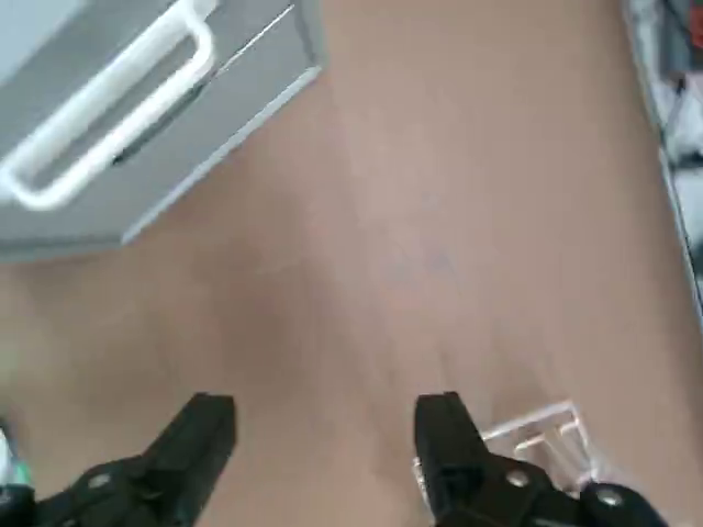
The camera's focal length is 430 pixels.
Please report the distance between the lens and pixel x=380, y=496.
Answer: 23 inches
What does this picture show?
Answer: A blurry view of a brown surface with two black gripper fingers at the bottom, a grey object with a white handle at the upper left, and a clear plastic item at the lower right.
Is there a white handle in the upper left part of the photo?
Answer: Yes, there is a white handle there.
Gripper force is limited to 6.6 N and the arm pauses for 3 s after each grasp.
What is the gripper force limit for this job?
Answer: The gripper force limit is 6.6 N.
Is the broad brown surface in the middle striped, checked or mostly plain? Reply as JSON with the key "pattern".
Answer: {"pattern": "mostly plain"}
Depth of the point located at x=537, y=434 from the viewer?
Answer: 23 inches
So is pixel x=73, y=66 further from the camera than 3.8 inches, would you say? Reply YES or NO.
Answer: YES
